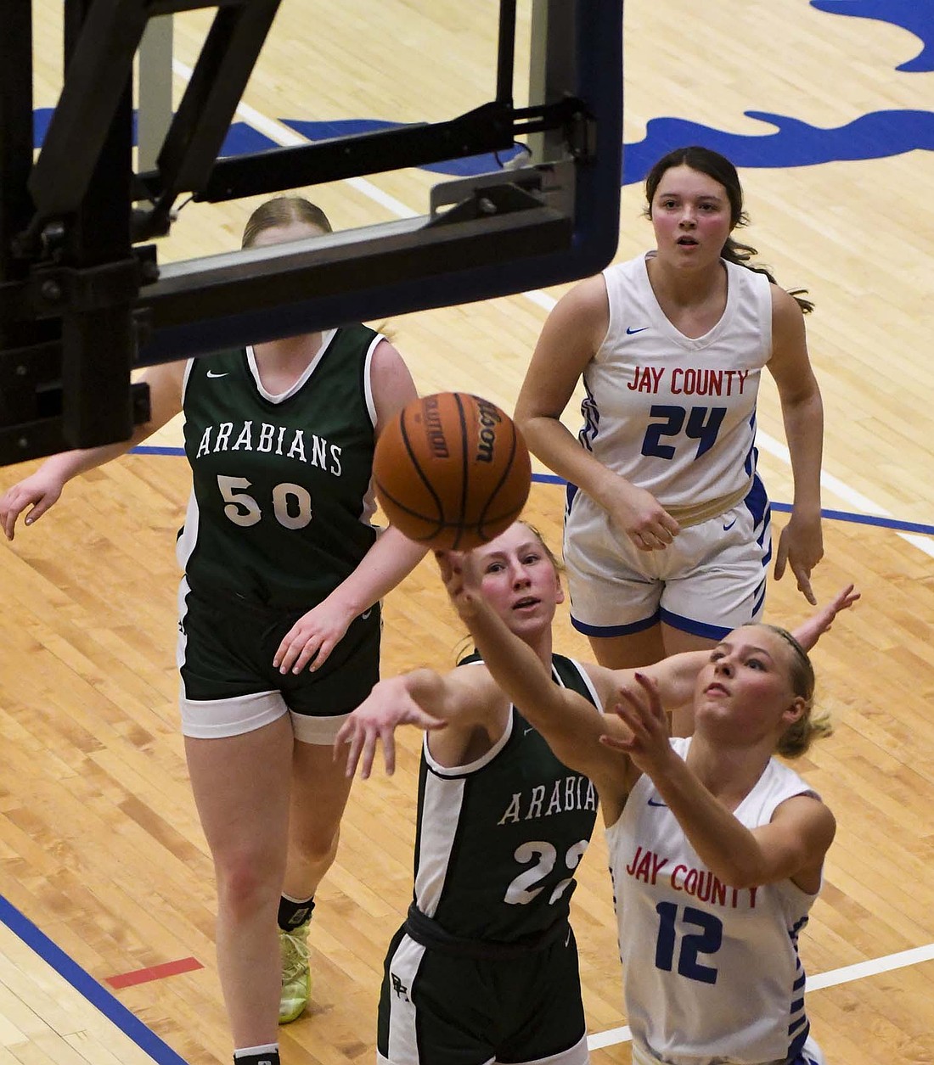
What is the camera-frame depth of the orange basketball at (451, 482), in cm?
748.8
